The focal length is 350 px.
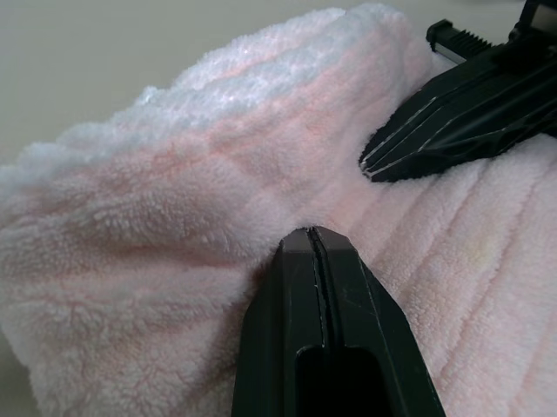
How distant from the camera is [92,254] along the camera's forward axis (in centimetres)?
6.5

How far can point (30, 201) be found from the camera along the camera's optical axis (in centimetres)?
6.1

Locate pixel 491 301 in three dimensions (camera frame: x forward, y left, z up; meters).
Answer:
(0.082, -0.051, -0.022)

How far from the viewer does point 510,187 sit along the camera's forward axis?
0.105 meters

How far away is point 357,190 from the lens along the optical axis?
101 millimetres

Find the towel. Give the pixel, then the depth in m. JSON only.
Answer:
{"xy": [175, 226], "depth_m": 0.067}

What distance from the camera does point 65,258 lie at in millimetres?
63

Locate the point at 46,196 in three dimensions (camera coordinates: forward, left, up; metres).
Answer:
(0.061, 0.042, 0.002)

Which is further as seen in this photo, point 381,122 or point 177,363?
point 381,122

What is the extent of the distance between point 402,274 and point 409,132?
0.043 metres

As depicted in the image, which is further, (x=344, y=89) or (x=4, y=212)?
(x=344, y=89)

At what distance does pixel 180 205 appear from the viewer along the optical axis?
0.216ft

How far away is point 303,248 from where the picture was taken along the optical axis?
3.08 inches

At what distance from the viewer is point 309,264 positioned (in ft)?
0.239

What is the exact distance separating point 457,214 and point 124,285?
9.0 centimetres

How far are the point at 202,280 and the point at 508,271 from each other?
0.252ft

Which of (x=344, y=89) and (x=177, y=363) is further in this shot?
(x=344, y=89)

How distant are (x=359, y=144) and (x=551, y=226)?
0.189 feet
